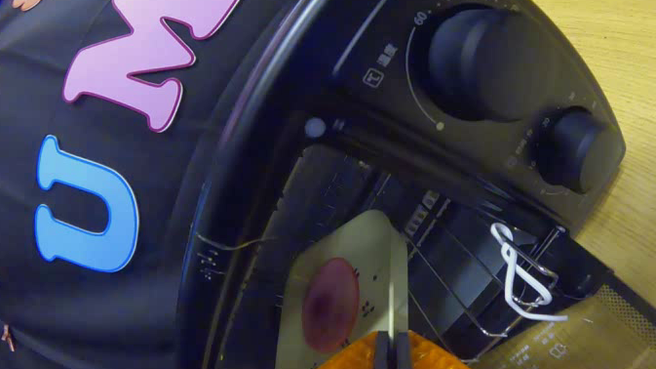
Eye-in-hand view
depth from camera for the dropped door located at (617, 362)
(A) 15.9cm
(B) 9.3cm
B
depth of the spot at pixel (159, 32)
(A) 24.9cm
(B) 12.5cm
(C) 99.0cm
(D) 49.6cm
D
The spot at pixel (260, 166) to the spot at pixel (617, 340), how far?
(A) 39.7cm
(B) 20.4cm
(C) 10.5cm
(D) 5.4cm
B
how far is the spot at pixel (150, 227) from the dropped door located at (617, 362) in real life
(A) 25.3cm
(B) 44.1cm
(C) 77.0cm
C
Of the spot at pixel (617, 340) and the spot at pixel (168, 199), which has the smaller depth?
(A) the spot at pixel (168, 199)
(B) the spot at pixel (617, 340)
B
Please verify whether the lens is less than 30cm from the spot at pixel (150, 227).
(A) Yes
(B) No
B
Can you tell how far the spot at pixel (188, 61) is from the camera?
(A) 53.6cm
(B) 78.0cm
(C) 36.8cm
A
